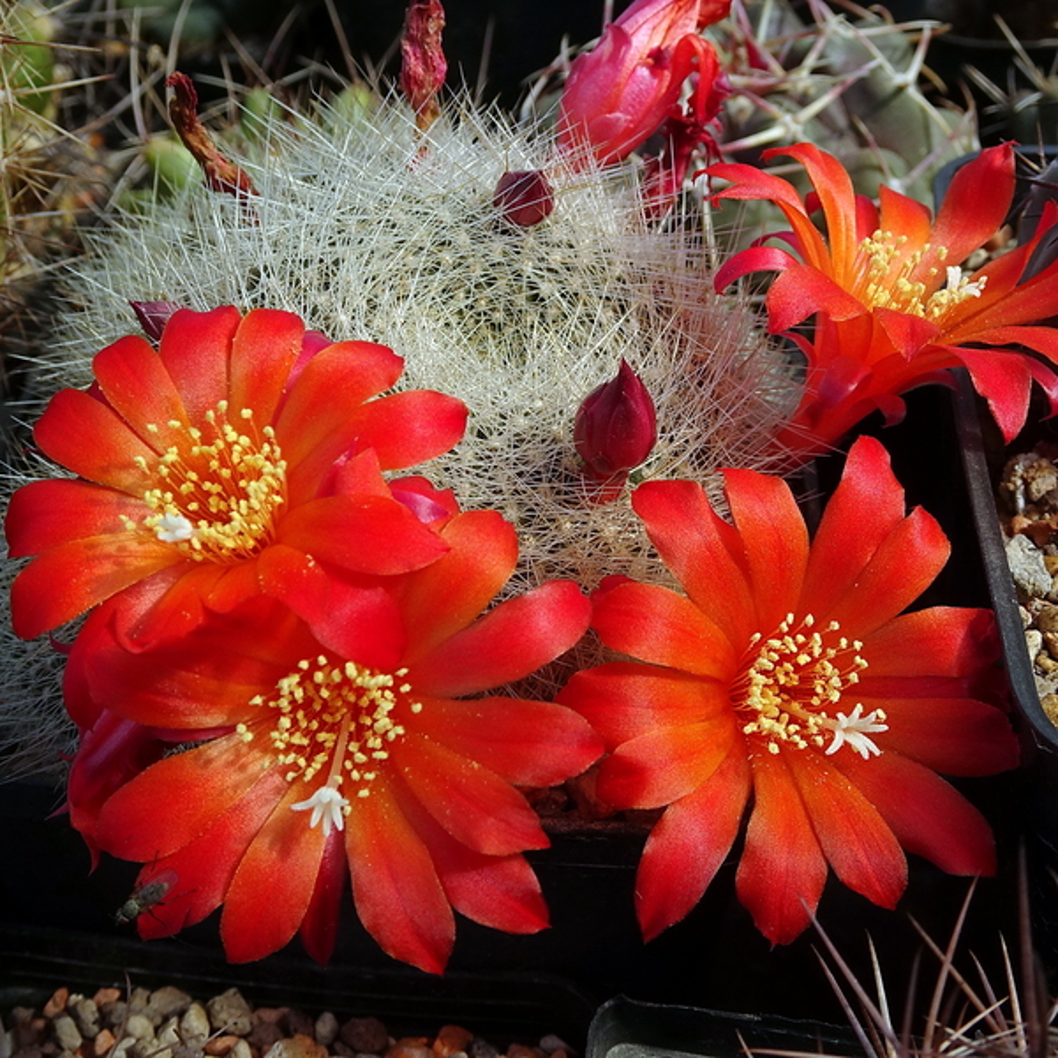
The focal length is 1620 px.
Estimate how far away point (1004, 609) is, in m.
0.141
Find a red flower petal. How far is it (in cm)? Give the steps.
Position in the image: (397, 884)
Opposite edges: (364, 797), (431, 972)
Apparent span = sqrt((431 - 364)^2 + (972 - 797)^2) = 187 px
Actual span ≈ 1.5 cm
Depth = focal length * actual span / apparent span = 1620 * 1.5 / 187 = 13.0 cm
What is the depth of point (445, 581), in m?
0.128
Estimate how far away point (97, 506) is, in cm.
13.5
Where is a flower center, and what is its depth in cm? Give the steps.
Position in the image: (334, 730)
Opposite edges: (309, 824), (353, 662)
Apparent span = sqrt((353 - 309)^2 + (824 - 662)^2) = 168 px
Actual span ≈ 1.4 cm
Depth = focal length * actual span / apparent span = 1620 * 1.4 / 168 = 13.5 cm
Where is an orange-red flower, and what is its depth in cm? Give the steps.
Position in the image: (346, 755)
Opposite edges: (87, 834), (573, 713)
Apparent span = sqrt((573 - 87)^2 + (834 - 713)^2) = 501 px
Actual span ≈ 4.0 cm
Depth = focal length * actual span / apparent span = 1620 * 4.0 / 501 = 12.9 cm
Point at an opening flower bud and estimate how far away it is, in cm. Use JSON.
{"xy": [616, 427], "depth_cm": 13.7}
